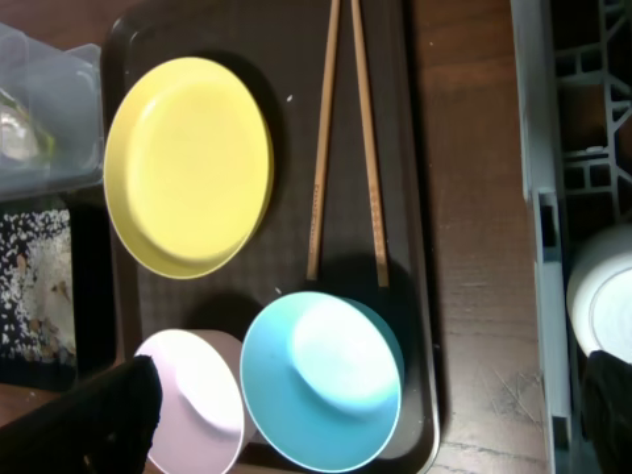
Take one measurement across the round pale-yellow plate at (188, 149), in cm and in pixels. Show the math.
Real span ≈ 18.4 cm
Edge pixels: (188, 58), (188, 278)
Apparent span = 278 - 58 = 220 px
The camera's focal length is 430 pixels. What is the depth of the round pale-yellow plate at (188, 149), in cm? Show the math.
Depth = focal length * real span / apparent span = 430 * 18.4 / 220 = 36.0 cm
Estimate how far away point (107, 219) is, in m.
0.41
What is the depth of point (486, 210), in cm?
28.3
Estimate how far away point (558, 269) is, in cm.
17.7
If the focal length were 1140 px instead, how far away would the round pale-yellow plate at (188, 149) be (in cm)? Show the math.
Depth = focal length * real span / apparent span = 1140 * 18.4 / 220 = 95.3 cm
